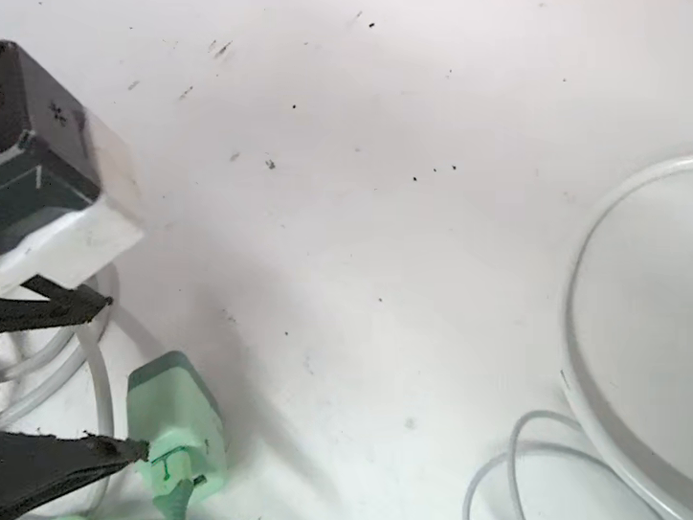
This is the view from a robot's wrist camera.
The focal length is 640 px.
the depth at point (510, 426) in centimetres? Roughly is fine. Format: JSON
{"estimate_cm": 28}
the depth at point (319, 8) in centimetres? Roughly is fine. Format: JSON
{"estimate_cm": 41}
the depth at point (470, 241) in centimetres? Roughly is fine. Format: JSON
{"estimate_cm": 32}
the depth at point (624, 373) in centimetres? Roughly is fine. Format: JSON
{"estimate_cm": 28}
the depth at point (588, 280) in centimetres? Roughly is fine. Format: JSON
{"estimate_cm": 30}
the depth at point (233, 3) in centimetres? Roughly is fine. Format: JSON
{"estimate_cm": 43}
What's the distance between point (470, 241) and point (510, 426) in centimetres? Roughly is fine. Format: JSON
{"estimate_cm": 9}
